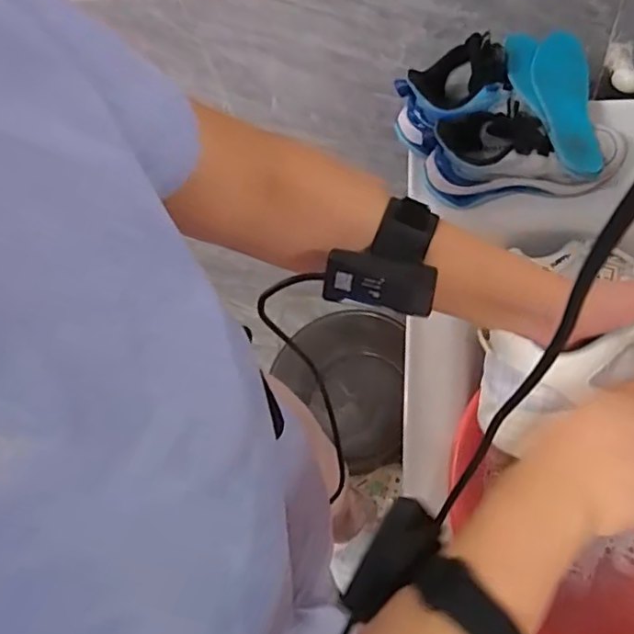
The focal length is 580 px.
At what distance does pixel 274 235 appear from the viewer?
38.5 cm

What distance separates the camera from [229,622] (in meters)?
0.298

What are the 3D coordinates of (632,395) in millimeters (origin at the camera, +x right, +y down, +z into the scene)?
(204, 51, 344)

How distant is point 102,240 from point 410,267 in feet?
0.559

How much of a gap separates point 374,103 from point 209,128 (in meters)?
0.631

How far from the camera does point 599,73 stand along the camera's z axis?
82.4cm

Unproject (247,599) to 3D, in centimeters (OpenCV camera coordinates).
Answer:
(-3.0, 14.3, 31.9)

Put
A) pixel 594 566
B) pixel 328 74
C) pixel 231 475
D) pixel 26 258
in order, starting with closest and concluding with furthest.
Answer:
pixel 26 258 < pixel 231 475 < pixel 594 566 < pixel 328 74

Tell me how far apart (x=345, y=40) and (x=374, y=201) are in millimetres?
573

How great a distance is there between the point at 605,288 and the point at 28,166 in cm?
32.2

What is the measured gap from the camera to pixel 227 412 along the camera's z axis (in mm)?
332

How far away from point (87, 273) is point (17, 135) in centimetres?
5.8

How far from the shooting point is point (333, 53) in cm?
87.1

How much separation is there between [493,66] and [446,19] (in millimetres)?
227

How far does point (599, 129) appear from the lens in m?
0.603

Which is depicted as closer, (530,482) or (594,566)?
(530,482)

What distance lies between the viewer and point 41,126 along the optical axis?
0.246m

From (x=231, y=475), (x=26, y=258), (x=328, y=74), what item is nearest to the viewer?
(x=26, y=258)

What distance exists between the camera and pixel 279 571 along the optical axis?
1.211ft

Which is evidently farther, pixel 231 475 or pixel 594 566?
pixel 594 566

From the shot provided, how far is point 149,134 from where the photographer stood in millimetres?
294

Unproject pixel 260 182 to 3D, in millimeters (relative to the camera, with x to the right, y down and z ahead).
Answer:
(-31, -85, 371)
